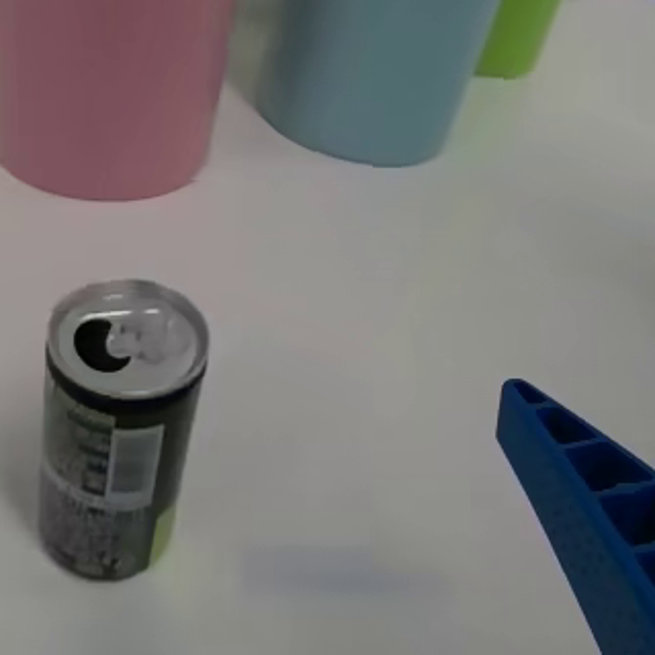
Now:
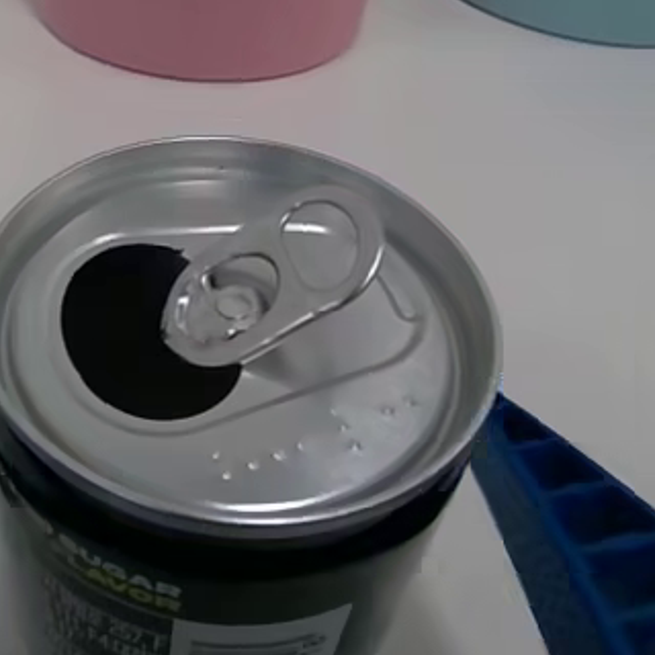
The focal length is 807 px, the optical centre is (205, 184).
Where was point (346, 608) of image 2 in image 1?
[163, 426]
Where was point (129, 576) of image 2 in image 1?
[101, 415]
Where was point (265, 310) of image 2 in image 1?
[138, 339]
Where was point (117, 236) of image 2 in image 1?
[89, 316]
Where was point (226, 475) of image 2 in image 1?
[127, 384]
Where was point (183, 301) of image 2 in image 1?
[112, 337]
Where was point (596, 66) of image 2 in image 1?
[358, 180]
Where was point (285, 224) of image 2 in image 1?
[145, 309]
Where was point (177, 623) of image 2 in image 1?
[113, 430]
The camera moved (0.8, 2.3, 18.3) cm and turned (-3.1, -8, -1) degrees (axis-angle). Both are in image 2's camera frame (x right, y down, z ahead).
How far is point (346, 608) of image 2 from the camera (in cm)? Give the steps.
Same point in image 1: (163, 426)
Lens distortion: small
Corrected for the turn = (163, 426) rotated by (3.1, 8, 1) degrees = (272, 380)
Shift in y = 380 − 608 = -228 px
Pixels from centre = 380 − 184 = 196 px
Depth = (focal length × move down − pixels from centre × move ahead) / shift = (807 × 2.3 − 196 × 18.3) / (-228) = (1856.1 − 3586.8) / (-228) = -1730.7 / (-228) = 7.6 cm
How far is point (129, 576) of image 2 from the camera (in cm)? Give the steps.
Same point in image 1: (101, 415)
Lens distortion: small
Corrected for the turn = (101, 415) rotated by (3.1, 8, 1) degrees = (211, 366)
Shift in y = 366 − 576 = -210 px
Pixels from centre = 366 − 184 = 182 px
Depth = (focal length × move down − pixels from centre × move ahead) / shift = (807 × 2.3 − 182 × 18.3) / (-210) = (1856.1 − 3330.6) / (-210) = -1474.5 / (-210) = 7.0 cm
